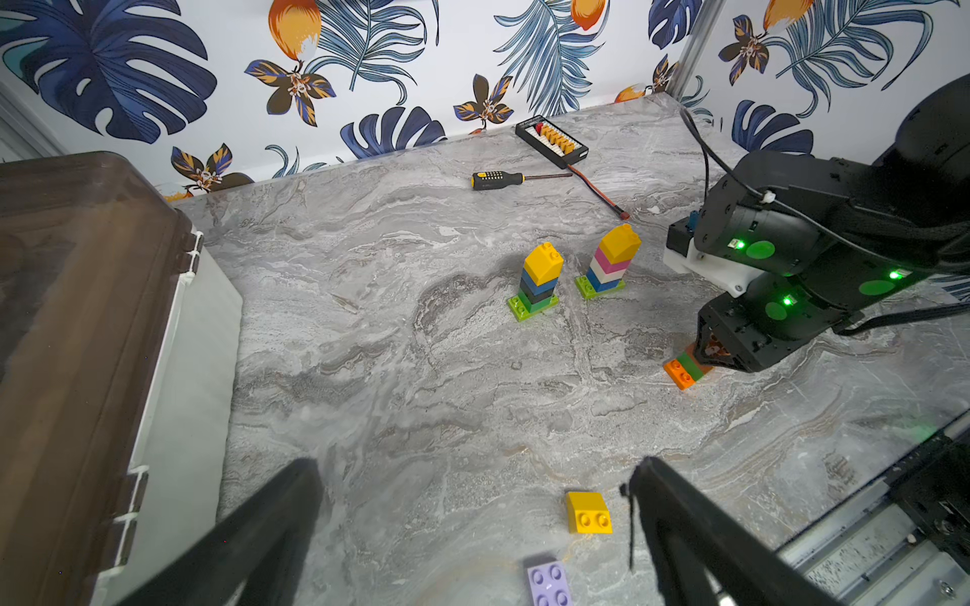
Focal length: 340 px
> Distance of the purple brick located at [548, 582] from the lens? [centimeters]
28.7
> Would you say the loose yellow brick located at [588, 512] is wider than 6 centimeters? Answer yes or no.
No.
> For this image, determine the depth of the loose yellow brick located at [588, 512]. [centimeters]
30.8
